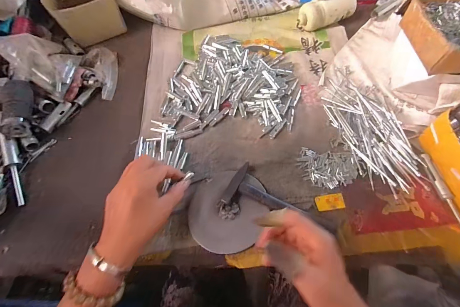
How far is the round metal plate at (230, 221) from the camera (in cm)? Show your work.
Opposite edges: (229, 170), (229, 254)
Physical size ≈ 13.3 cm
Size in the image = 254 - 170 = 84 px
Focal length ≈ 250 px
Depth = focal length * physical size / size in the image = 250 * 13.3 / 84 = 39.6 cm
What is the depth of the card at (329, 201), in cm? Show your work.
Opposite edges: (315, 204), (344, 200)
Physical size ≈ 4.7 cm
Size in the image = sqrt((344 - 315)^2 + (204 - 200)^2) = 29 px
Depth = focal length * physical size / size in the image = 250 * 4.7 / 29 = 40.5 cm
